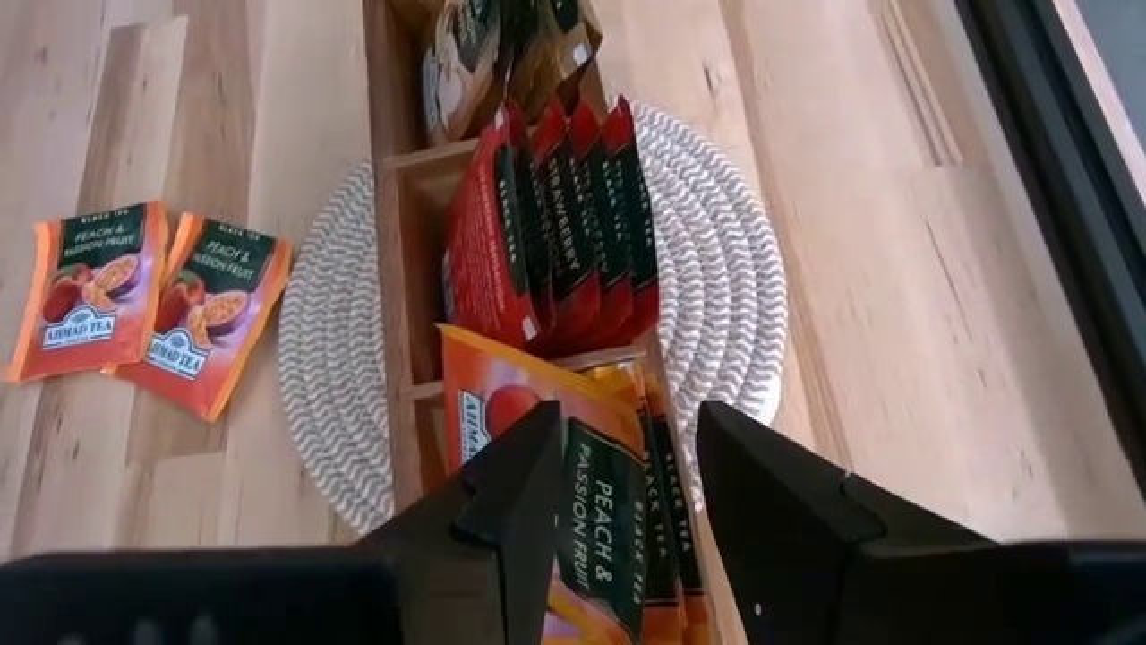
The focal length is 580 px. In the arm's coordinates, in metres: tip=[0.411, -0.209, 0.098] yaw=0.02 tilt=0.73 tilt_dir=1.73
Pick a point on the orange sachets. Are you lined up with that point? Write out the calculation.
Orange sachets: at (591, 473)
Spot straight below the gripper: (644, 445)
Error right in the image ≈ -0.012 m
Error up in the image ≈ -0.007 m
Image right, in the arm's axes = (cos(yaw), sin(yaw)) = (cos(0.02), sin(0.02)) = (1.000, 0.020)
Image up, in the arm's axes = (-sin(yaw), cos(yaw)) = (-0.020, 1.000)
Move = error right · image right + error up · image up = -0.012 · (1.000, 0.020) + (-0.007) · (-0.020, 1.000) = (-0.012, -0.007) m
Target = tip + move = (0.411, -0.209) + (-0.012, -0.007) = (0.399, -0.216) m
Length of the move = √((-0.012)² + (-0.007)²) = 0.014 m
Lined up (within 0.02 m)? 0.014 < 0.02, so yes
